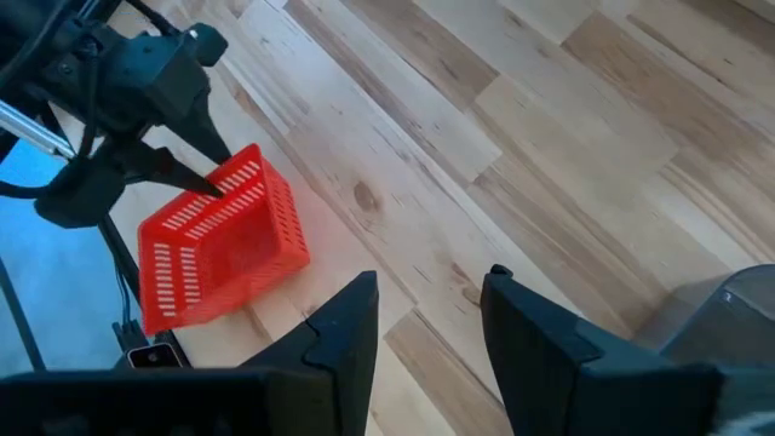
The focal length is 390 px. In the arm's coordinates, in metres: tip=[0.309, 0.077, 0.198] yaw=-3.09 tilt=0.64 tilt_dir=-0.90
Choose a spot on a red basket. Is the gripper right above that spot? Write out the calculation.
Red basket: pixel (222, 246)
Going straight down, the gripper lands at: (517, 282)
Gap right in the image ≈ -0.280 m
Gap up in the image ≈ 0.032 m
Image right, in the arm's axes = (cos(yaw), sin(yaw)) = (cos(-3.09), sin(-3.09)) = (-0.999, -0.052)
Image up, in the arm's axes = (-sin(yaw), cos(yaw)) = (0.052, -0.999)
Move = gap right × image right + gap up × image up = -0.280 × (-0.999, -0.052) + 0.032 × (0.052, -0.999) = (0.281, -0.017) m
New position = tip + move = (0.309, 0.077) + (0.281, -0.017) = (0.590, 0.060) m
Length of the move = √(0.281² + (-0.017)²) = 0.282 m
Lined up (within 0.02 m)? 0.282 ≥ 0.02, so no
